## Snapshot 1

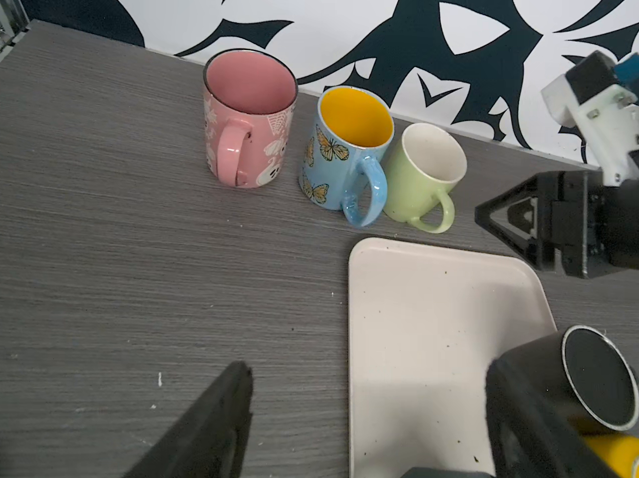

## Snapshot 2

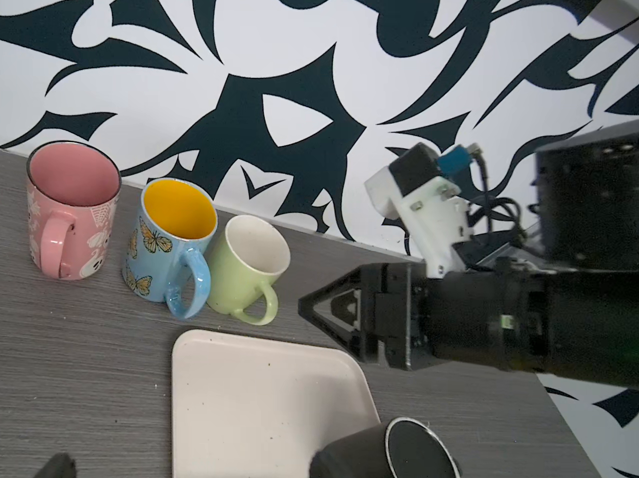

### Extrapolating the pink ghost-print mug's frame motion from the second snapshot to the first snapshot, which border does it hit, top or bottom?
top

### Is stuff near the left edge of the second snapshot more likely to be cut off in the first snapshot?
no

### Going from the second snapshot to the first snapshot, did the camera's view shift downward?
yes

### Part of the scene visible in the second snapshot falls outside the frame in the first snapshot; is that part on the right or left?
right

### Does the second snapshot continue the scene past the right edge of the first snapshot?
yes

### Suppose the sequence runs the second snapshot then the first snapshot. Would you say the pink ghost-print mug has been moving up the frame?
yes

